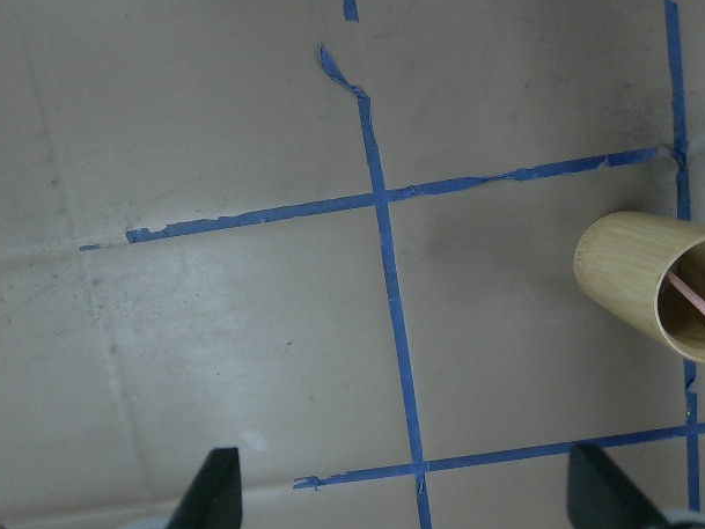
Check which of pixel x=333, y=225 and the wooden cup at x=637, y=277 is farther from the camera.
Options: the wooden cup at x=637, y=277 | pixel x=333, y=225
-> pixel x=333, y=225
